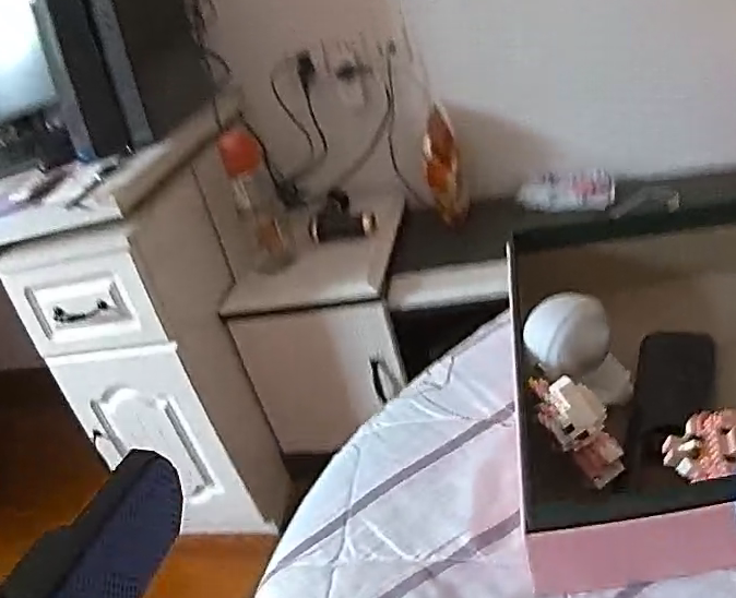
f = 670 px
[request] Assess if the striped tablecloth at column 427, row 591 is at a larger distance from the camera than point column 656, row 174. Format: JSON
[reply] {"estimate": false}
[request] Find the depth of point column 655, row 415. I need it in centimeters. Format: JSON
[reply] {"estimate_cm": 31.6}
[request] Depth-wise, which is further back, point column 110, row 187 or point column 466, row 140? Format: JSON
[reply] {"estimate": "point column 466, row 140"}
